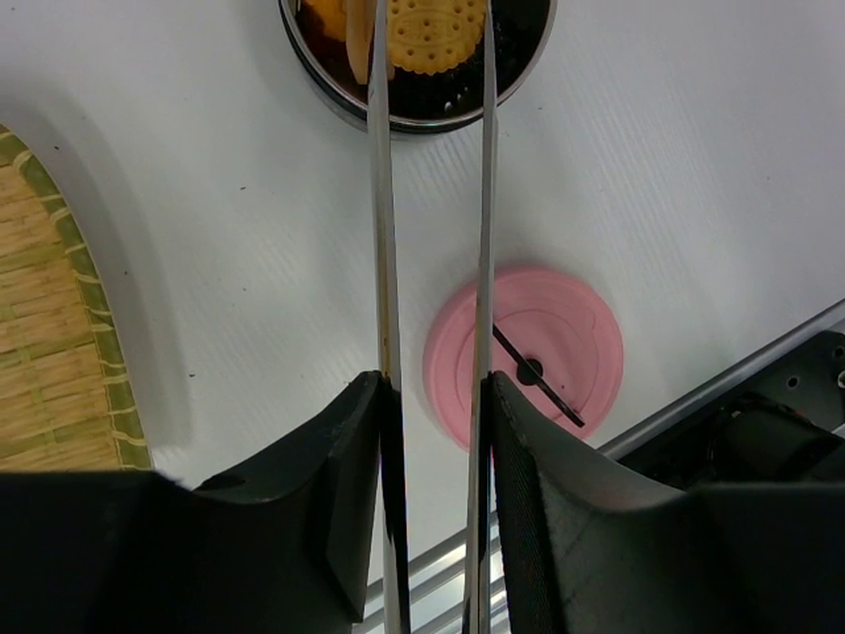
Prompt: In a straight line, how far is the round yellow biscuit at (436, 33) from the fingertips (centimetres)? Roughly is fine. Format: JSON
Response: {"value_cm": 16}

